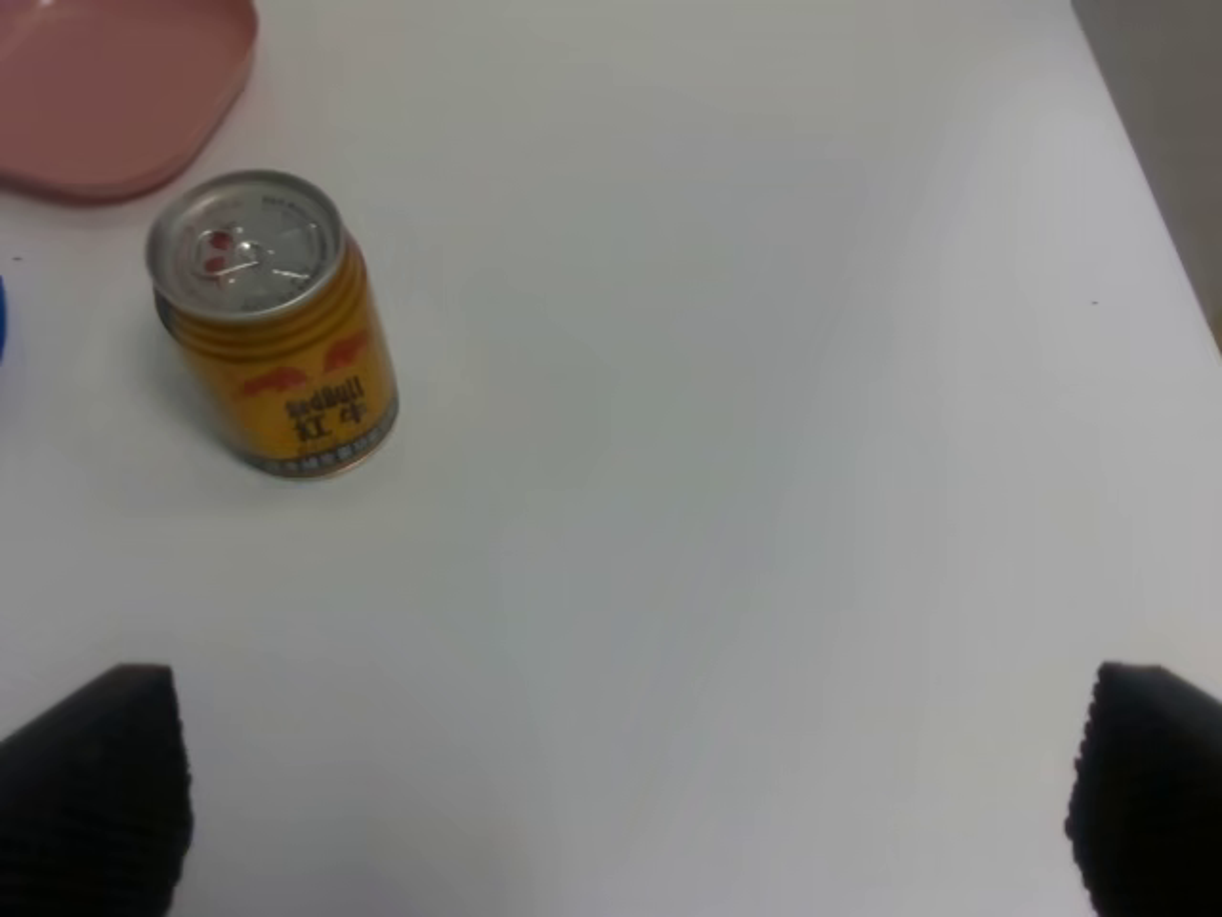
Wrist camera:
| the gold can length (cm) | 10.6 |
| the gold can depth estimate (cm) | 35.1 |
| gripper opening for the gold can (cm) | 6.2 |
